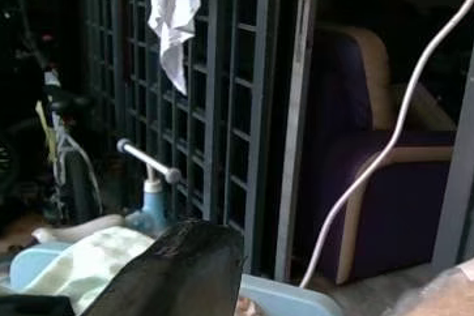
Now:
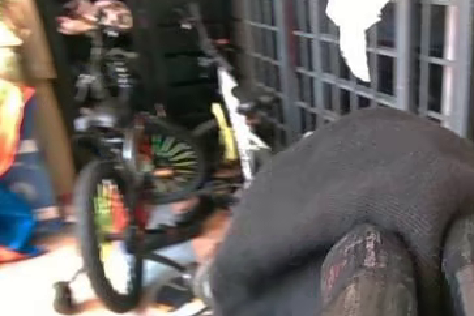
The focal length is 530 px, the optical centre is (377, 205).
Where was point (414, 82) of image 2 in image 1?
[222, 101]
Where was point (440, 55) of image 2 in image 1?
[250, 78]
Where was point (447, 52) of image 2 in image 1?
[254, 76]
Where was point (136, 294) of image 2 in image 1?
out of view
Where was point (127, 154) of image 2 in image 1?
out of view
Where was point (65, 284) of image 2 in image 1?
out of view
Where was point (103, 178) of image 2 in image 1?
out of view
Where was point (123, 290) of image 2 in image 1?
out of view
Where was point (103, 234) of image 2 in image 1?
out of view
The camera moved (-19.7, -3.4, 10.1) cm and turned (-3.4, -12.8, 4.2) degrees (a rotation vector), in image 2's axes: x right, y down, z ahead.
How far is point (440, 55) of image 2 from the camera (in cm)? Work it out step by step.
In image 1: (250, 78)
Lens distortion: small
Without the rotation = (250, 78) rotated by (3.4, 12.8, -4.2) degrees = (360, 54)
Disparity in x = 360 - 440 = -80 px
Pixels from centre = 360 - 377 = -17 px
Depth = (focal length * move right - pixels from centre * move ahead) / disparity = (530 * (-19.7) - (-17) * 10.1) / (-80) = (-10441 - (-171.7)) / (-80) = -10269.3 / (-80) = 128.4 cm
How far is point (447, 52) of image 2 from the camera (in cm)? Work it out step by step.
In image 1: (254, 76)
Lens distortion: small
Without the rotation = (254, 76) rotated by (3.4, 12.8, -4.2) degrees = (363, 51)
Disparity in x = 363 - 447 = -84 px
Pixels from centre = 363 - 377 = -14 px
Depth = (focal length * move right - pixels from centre * move ahead) / disparity = (530 * (-19.7) - (-14) * 10.1) / (-84) = (-10441 - (-141.4)) / (-84) = -10299.6 / (-84) = 122.6 cm
